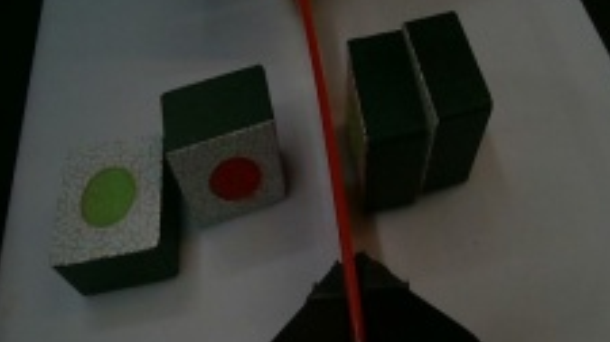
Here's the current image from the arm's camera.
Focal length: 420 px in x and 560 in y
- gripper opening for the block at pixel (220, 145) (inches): 1.3
